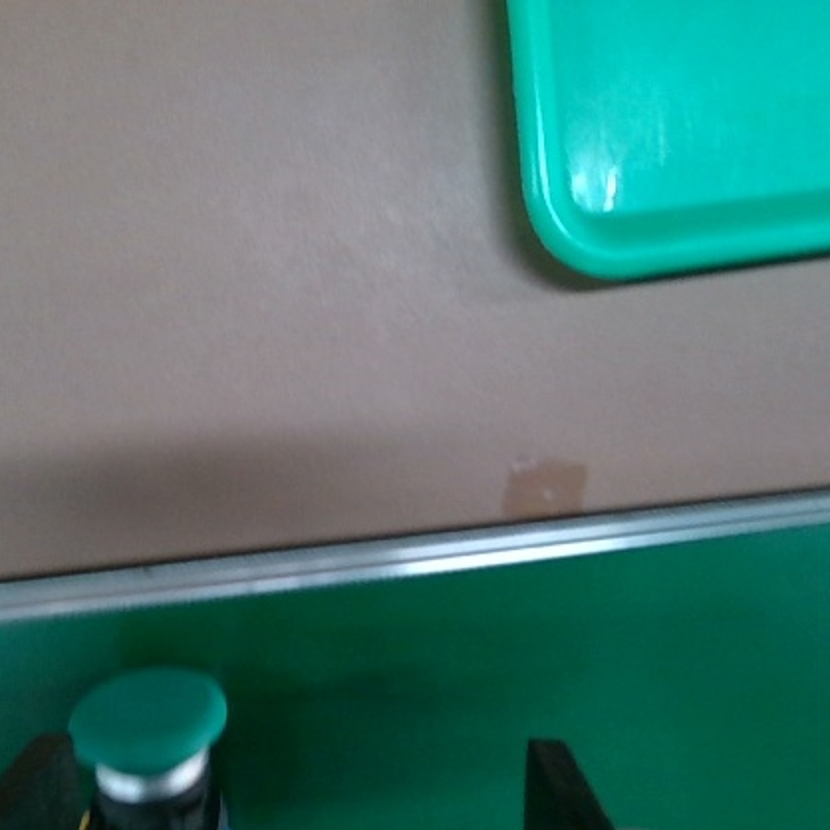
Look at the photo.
In the end effector's frame, what's the up/down move from the current aim to the green tray at (699,134)? Answer: 0.17 m up
In order to align with the green-capped button at (147,719), should the arm translate left or right? Answer: left
left or right of the jaws: the green tray at (699,134) Answer: right
How far into the scene is the green tray at (699,134), counting from the camera? Answer: 0.26 m
